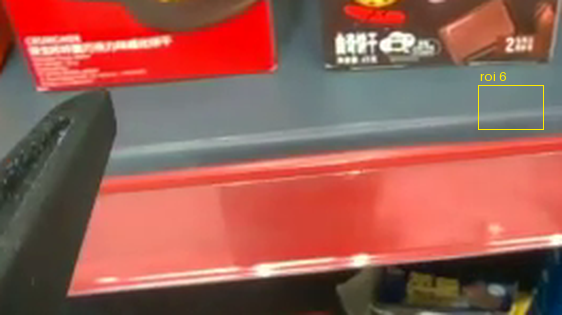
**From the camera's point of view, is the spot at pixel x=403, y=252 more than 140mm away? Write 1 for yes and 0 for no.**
1

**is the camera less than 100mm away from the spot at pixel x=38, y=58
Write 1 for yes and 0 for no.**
0

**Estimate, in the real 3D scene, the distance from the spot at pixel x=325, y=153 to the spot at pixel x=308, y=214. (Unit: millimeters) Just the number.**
22

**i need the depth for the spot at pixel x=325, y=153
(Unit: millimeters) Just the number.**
234

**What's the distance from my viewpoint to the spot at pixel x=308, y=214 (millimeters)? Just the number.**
230

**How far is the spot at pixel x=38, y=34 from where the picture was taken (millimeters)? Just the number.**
254

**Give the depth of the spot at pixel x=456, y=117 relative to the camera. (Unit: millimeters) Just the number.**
232

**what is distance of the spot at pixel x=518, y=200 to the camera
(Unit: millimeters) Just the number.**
229

